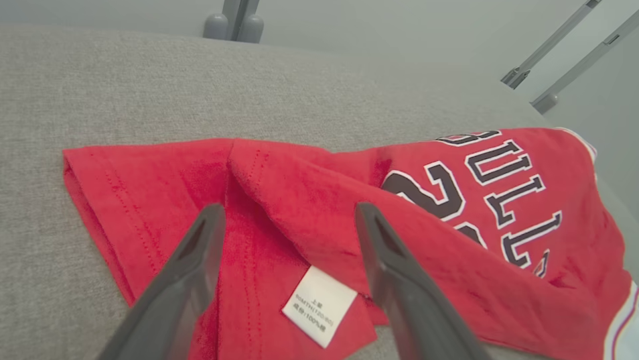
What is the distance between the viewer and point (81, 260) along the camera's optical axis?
13.3cm

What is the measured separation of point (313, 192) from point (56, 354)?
122mm

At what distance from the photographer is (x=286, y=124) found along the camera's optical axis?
25.9cm

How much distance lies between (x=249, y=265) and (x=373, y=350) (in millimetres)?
81

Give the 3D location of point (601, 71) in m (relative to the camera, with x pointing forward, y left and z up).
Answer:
(0.794, -0.661, 0.255)

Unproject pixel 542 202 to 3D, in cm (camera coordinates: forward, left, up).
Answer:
(23.3, -15.3, -1.5)

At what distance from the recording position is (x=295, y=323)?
0.488 feet

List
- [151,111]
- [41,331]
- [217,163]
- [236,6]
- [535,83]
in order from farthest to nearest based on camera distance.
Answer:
1. [535,83]
2. [236,6]
3. [151,111]
4. [217,163]
5. [41,331]

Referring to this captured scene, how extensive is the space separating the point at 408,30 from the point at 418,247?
733 millimetres

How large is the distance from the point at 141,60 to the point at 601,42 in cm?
98.5

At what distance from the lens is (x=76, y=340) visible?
11.6 centimetres

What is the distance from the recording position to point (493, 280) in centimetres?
18.2

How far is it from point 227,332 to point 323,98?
0.23 m

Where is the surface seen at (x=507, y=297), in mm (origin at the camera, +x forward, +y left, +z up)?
(187, -105, -66)

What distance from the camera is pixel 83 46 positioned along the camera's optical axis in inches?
8.81

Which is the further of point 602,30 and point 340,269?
point 602,30

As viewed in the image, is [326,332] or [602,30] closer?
[326,332]

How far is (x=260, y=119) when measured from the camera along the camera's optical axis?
0.820ft

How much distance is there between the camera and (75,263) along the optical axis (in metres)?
0.13

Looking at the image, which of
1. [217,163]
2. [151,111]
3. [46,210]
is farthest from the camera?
[151,111]

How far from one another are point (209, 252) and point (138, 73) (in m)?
0.20

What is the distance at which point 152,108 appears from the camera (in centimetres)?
21.0

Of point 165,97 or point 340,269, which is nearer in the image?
point 340,269
